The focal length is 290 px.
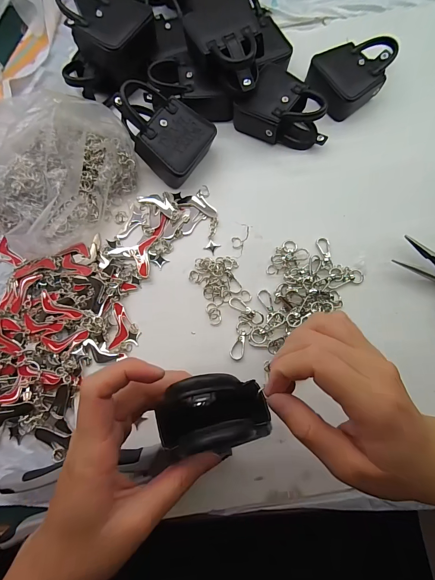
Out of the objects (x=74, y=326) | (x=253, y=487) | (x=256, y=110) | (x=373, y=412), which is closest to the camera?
(x=373, y=412)

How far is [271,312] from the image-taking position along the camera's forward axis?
29.4 cm

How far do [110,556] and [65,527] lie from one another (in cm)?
2.8

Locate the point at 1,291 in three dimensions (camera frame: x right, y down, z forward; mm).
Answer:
(-229, 1, 307)

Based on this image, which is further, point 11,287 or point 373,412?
point 11,287

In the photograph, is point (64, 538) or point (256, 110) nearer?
point (64, 538)

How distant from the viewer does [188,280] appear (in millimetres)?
310

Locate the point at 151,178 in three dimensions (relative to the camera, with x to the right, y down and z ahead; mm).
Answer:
(-77, -130, 338)

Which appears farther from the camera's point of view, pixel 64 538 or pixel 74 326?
pixel 74 326

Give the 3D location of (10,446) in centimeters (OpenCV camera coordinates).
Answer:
(-19.3, 14.6, 27.1)

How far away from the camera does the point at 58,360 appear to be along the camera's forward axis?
0.285 meters

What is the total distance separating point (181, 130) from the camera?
12.12 inches

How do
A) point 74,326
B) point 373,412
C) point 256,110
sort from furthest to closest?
point 256,110 → point 74,326 → point 373,412

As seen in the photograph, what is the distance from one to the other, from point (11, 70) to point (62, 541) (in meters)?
0.498

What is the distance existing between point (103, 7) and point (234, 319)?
0.374m

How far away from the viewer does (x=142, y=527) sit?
0.524 feet

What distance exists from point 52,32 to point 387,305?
558 mm

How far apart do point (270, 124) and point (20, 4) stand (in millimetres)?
415

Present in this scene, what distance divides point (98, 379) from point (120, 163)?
0.834 feet

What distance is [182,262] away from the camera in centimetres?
31.4

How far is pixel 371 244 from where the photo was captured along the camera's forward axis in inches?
12.49

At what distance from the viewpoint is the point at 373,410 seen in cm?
15.1

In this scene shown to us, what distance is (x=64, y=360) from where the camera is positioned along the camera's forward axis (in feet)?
0.936
